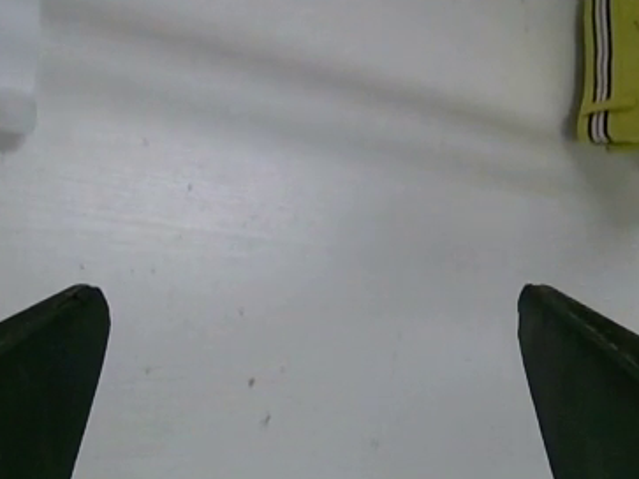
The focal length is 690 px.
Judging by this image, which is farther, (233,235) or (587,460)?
(233,235)

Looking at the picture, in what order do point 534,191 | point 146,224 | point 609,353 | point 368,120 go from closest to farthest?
point 609,353
point 146,224
point 368,120
point 534,191

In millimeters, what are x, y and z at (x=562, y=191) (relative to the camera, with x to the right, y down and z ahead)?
(241, -48, 675)

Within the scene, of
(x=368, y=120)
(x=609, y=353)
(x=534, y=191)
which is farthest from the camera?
(x=534, y=191)

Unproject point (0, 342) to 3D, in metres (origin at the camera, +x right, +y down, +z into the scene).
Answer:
(-0.050, 0.016, 0.108)

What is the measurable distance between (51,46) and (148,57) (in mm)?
64

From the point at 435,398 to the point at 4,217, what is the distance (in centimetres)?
33.8

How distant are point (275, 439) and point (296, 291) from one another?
103mm

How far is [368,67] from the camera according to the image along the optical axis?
1.892 ft

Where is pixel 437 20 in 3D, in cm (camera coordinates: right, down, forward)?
(11.0, -20.4, 63.2)

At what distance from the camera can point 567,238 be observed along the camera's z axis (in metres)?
0.665

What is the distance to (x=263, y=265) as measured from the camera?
19.22 inches

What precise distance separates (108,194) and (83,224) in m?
0.025

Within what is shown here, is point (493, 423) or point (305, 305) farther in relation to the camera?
point (493, 423)

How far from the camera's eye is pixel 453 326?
0.568 m

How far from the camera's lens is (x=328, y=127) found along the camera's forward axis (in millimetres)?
542

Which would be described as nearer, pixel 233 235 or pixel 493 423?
pixel 233 235

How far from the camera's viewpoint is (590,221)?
2.260 feet

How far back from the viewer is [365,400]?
0.510 metres

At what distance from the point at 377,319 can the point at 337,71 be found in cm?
20.2

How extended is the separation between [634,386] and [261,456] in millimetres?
396

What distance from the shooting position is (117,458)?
413 mm

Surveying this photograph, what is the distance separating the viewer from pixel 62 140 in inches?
17.06
